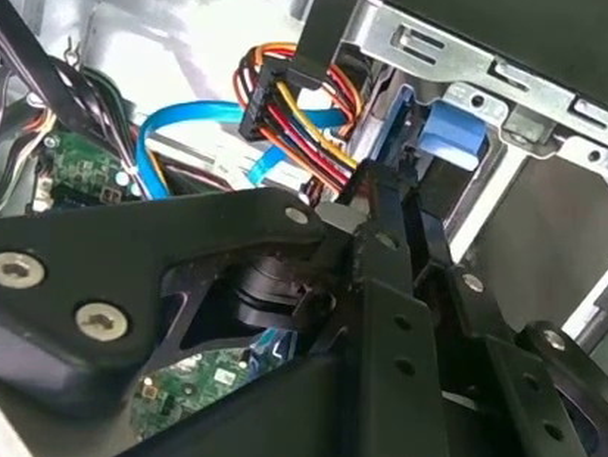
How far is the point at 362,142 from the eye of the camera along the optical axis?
172mm

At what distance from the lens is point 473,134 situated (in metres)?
0.154

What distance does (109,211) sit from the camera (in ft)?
0.293

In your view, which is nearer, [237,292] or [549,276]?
[237,292]

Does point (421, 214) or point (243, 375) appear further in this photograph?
point (243, 375)

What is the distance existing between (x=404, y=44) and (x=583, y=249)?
111 millimetres

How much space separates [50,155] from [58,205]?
2.8cm

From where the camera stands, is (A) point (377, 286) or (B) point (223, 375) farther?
(B) point (223, 375)

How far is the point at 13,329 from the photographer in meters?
0.066

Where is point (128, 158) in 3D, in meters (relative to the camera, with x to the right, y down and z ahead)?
(-0.076, -0.030, 0.262)

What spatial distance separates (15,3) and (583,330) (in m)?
0.250

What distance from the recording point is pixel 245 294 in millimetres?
112

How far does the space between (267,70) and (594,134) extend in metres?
0.089

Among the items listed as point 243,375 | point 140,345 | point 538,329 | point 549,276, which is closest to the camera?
point 140,345

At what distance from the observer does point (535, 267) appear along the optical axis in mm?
244

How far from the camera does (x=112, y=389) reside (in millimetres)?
68

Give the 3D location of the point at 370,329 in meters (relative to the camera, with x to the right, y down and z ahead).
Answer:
(0.010, 0.015, 0.086)

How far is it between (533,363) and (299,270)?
0.045m

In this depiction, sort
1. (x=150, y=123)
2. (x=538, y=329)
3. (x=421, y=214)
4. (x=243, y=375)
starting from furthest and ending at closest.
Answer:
(x=243, y=375) → (x=150, y=123) → (x=421, y=214) → (x=538, y=329)

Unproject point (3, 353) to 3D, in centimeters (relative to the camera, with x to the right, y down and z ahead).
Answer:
(-3.3, 1.4, 6.7)

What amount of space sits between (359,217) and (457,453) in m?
0.060

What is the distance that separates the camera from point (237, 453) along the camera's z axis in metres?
0.067

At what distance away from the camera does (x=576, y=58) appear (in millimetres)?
128
